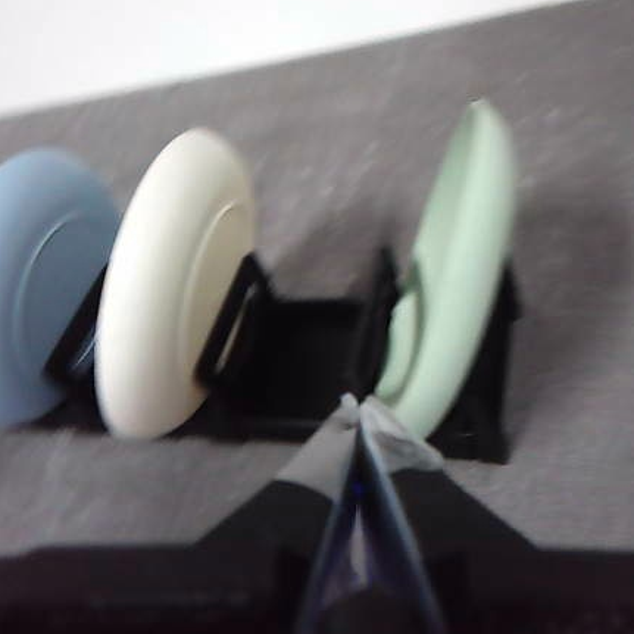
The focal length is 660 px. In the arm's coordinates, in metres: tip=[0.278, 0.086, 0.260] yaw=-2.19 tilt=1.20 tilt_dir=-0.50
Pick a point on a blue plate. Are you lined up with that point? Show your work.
Blue plate: pixel (30, 240)
Where the gripper would land, going straight down: below the picture
Error right in the picture: about -0.240 m
Error up in the picture: about 0.243 m
Picture right, in the arm's axes = (cos(yaw), sin(yaw)) = (cos(-2.19), sin(-2.19)) = (-0.580, -0.814)
Picture up, in the arm's axes = (-sin(yaw), cos(yaw)) = (0.814, -0.580)
Move = error right * picture right + error up * picture up = -0.240 * (-0.580, -0.814) + 0.243 * (0.814, -0.580) = (0.337, 0.054) m
New position = tip + move = (0.278, 0.086) + (0.337, 0.054) = (0.615, 0.140) m
Length of the move = sqrt(0.337^2 + 0.054^2) = 0.341 m
Lined up (within 0.02 m)? 0.341 >= 0.02, so no
